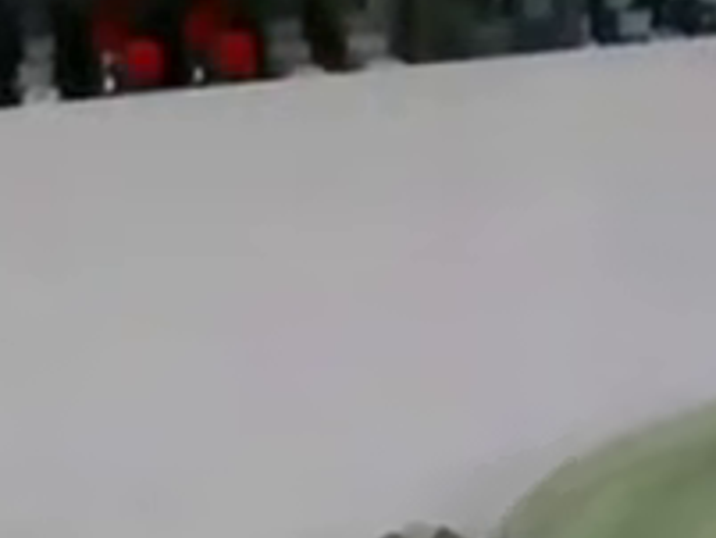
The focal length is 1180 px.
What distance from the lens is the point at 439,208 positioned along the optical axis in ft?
1.166

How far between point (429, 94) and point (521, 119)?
0.037 m

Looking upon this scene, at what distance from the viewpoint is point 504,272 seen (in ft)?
1.073

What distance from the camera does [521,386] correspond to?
0.284 m

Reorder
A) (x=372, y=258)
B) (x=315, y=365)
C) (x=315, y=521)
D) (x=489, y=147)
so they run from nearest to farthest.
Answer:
(x=315, y=521) < (x=315, y=365) < (x=372, y=258) < (x=489, y=147)

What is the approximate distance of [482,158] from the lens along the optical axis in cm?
38.2

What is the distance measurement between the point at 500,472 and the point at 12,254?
0.157 m

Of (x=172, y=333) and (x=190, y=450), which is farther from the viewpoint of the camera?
(x=172, y=333)

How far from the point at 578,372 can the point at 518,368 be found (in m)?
0.015

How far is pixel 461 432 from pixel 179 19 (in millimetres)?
836

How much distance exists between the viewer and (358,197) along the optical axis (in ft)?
1.185

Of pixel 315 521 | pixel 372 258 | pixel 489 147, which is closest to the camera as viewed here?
pixel 315 521

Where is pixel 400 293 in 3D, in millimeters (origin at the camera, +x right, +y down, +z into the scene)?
(11, 7, 318)

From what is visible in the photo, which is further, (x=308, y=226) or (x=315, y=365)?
(x=308, y=226)

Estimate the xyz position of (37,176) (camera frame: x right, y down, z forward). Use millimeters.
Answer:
(-101, -29, 370)

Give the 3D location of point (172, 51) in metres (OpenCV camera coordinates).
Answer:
(-0.161, -0.188, 1.021)

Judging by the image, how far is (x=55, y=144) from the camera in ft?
1.277

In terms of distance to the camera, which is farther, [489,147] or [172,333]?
[489,147]

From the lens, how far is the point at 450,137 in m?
0.397

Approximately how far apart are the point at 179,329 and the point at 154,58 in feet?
2.334

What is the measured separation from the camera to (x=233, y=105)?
1.356 ft

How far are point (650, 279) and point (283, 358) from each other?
0.346ft

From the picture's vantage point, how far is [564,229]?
0.346m
